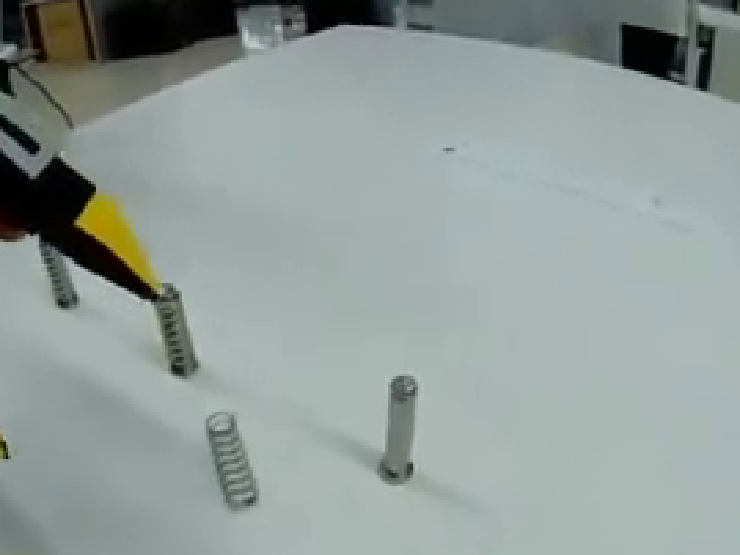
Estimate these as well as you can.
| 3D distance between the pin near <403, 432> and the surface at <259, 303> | 16.6cm |
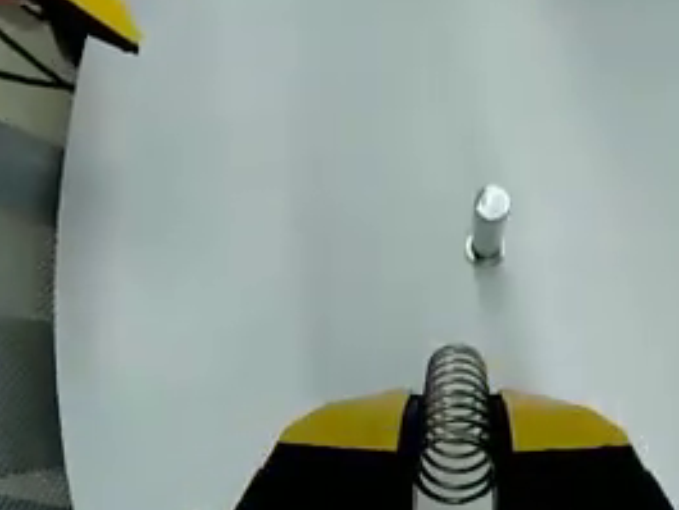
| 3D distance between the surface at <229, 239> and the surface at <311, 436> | 16.1cm |
